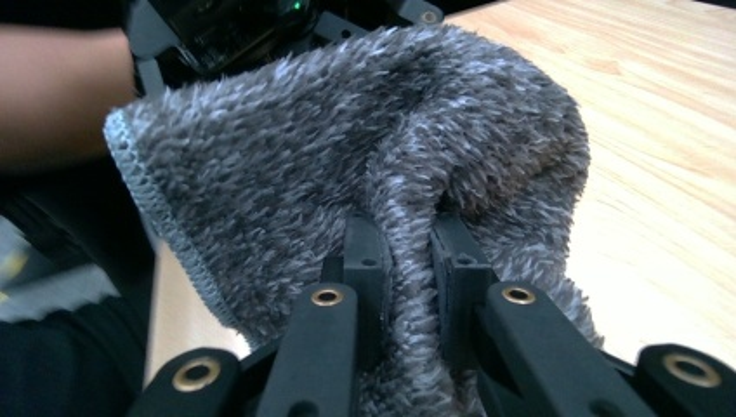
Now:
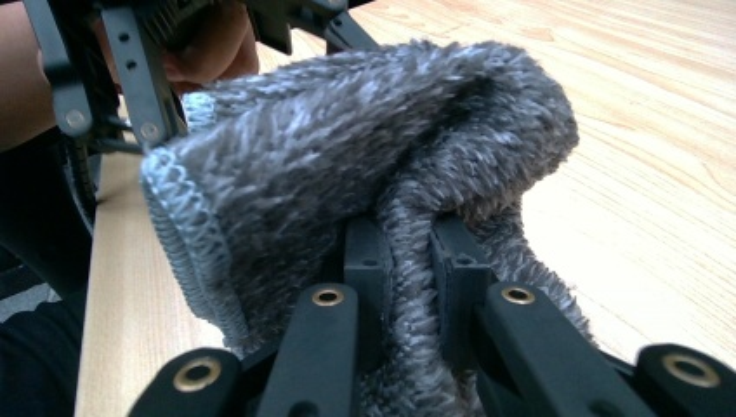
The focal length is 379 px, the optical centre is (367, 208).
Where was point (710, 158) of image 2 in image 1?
out of view
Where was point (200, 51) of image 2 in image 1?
hidden
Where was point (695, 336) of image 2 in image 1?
out of view
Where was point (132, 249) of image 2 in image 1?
hidden
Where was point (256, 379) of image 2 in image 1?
on the gripper
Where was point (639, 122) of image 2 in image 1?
[716, 168]
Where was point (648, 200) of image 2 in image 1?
[727, 255]
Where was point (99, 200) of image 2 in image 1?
hidden
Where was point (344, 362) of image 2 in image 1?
on the gripper
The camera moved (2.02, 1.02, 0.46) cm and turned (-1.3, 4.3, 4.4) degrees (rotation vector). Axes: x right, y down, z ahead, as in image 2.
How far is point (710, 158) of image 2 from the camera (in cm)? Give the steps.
Match in image 1: out of view, so can't triangulate
Depth: about 22.1 cm
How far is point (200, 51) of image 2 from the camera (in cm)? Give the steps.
Match in image 1: hidden, so can't triangulate
Depth: about 16.1 cm
